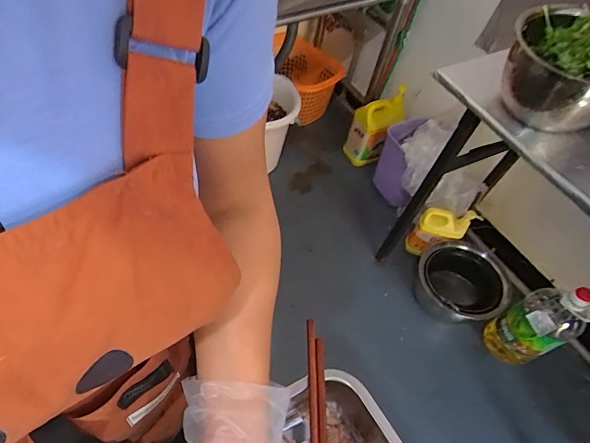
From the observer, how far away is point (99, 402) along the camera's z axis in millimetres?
299

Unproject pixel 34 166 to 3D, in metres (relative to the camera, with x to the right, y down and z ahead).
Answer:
(-0.102, -0.021, 0.149)

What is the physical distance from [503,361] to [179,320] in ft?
5.069

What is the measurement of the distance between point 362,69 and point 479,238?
84.5 cm

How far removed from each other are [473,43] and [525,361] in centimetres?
106.4

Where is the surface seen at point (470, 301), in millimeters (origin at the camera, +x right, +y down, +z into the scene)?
(605, 296, 1540)

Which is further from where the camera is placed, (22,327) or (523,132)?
(523,132)

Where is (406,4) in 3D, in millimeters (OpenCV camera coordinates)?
(367, -745, 1605)

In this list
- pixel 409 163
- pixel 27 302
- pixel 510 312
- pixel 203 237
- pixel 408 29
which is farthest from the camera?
pixel 408 29

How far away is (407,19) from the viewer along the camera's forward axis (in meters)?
1.656

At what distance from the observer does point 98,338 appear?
0.180m

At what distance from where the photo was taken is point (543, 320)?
4.052 feet

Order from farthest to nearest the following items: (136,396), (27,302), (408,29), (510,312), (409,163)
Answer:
(408,29)
(409,163)
(510,312)
(136,396)
(27,302)

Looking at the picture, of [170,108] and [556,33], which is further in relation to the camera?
[556,33]

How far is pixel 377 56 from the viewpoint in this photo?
1762mm

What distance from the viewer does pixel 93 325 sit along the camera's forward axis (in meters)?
0.176

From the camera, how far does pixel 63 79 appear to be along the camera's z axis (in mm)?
148

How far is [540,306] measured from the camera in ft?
4.560

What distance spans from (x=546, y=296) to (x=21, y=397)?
5.023 ft

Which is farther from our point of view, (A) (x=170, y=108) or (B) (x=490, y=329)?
(B) (x=490, y=329)

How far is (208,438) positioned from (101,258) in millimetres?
202

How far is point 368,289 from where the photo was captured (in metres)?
1.654

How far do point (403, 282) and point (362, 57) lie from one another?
3.191 ft
